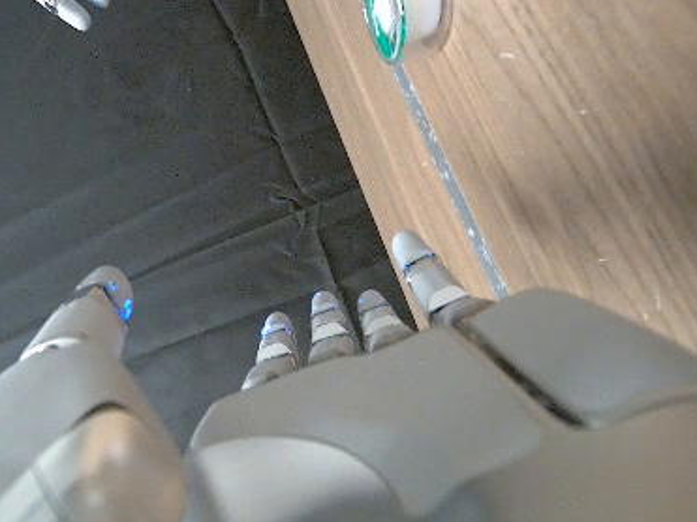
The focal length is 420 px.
<question>Which one's nearer, the point at (29,113) or the strip seen at (433,141)? Format: JSON</question>
<answer>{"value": "strip seen at (433,141)"}</answer>
<question>Not the pixel distance, the real one: how far is the point at (324,6) from the strip seen at (433,141)? [cm] Format: JSON</question>
<answer>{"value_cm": 22.6}</answer>
<question>From this vantage point, how far off is the point at (222,57)? [cm] Format: JSON</question>
<answer>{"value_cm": 64.3}</answer>
